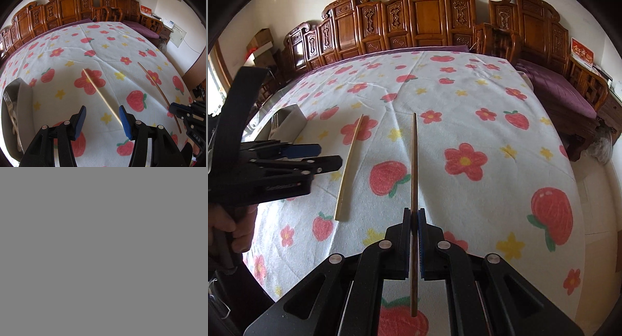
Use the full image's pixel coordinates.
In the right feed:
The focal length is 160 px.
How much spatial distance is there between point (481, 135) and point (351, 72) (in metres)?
0.497

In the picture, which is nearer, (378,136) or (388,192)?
(388,192)

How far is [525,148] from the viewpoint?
0.191 metres

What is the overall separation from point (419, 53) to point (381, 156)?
512 mm

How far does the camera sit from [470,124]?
0.228 metres

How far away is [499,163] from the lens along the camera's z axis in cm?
18.5

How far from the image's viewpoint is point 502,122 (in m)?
0.225

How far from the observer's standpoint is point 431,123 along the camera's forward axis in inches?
9.32

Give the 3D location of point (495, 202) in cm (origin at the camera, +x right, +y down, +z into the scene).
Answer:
(9.0, 3.1, 15.9)

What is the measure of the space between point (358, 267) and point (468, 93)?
32.6 centimetres

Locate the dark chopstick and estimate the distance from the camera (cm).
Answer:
[414, 160], 15.6 cm

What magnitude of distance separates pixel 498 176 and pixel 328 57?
5.612 ft

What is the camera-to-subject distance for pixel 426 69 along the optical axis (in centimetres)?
36.1

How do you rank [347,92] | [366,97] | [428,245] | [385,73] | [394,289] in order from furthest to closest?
[385,73]
[347,92]
[366,97]
[394,289]
[428,245]

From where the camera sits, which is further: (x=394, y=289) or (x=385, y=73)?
(x=385, y=73)

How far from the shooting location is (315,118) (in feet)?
1.010

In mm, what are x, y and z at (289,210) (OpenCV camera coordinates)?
(-190, 55, 184)

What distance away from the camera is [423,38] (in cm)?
86.1
